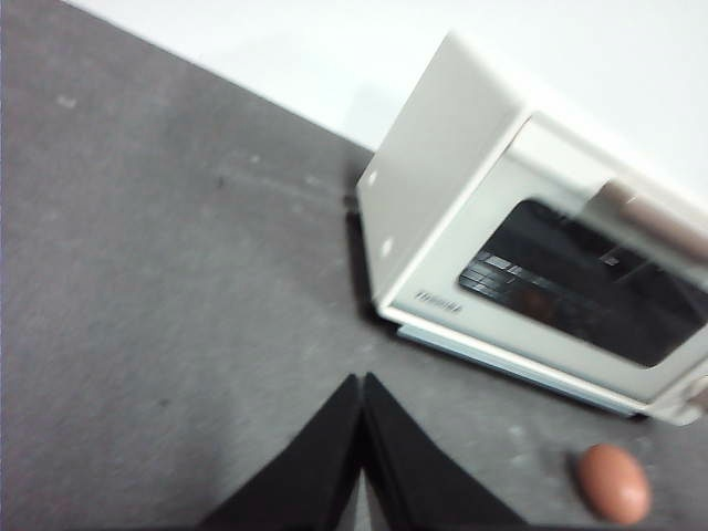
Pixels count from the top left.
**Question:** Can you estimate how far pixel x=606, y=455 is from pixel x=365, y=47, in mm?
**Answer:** 561 millimetres

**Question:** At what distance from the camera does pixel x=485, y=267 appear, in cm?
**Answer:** 36.7 centimetres

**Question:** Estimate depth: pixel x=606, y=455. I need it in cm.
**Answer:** 39.3 centimetres

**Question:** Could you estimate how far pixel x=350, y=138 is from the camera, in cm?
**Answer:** 75.6 centimetres

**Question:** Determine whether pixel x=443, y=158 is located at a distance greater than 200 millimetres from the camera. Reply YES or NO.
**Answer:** YES

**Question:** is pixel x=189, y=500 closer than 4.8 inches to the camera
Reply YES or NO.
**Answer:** NO

